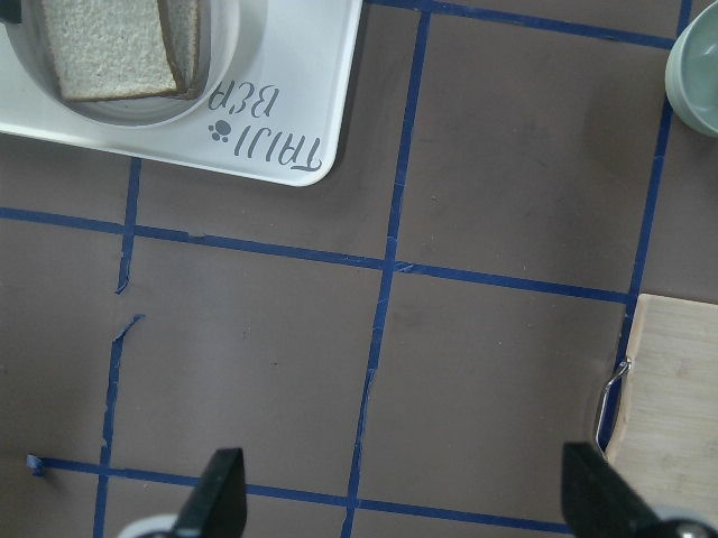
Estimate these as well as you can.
- How far into the scene is the point at column 325, row 453, counting from the camera, in cm?
- around 50.8 centimetres
- How far into the scene is the point at column 291, row 318, counting from the camera, in cm?
- around 49.5 centimetres
- How far into the scene is the point at column 560, row 358, counting from the camera, in cm?
- around 50.2 centimetres
